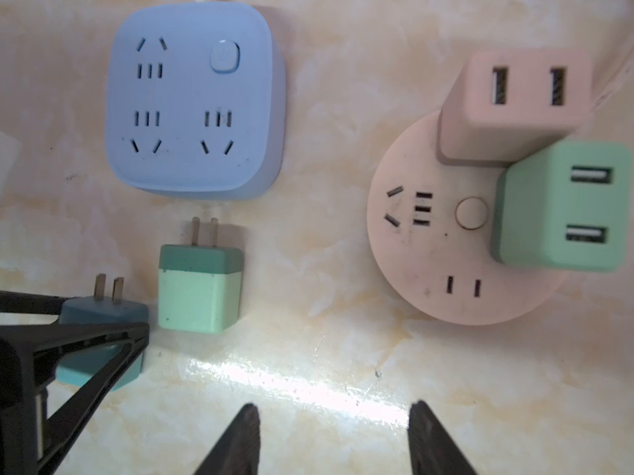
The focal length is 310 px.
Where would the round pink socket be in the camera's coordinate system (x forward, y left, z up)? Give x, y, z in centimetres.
(14.8, -4.8, -0.4)
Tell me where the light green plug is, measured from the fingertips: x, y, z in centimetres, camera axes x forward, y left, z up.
(7.3, 7.0, 2.9)
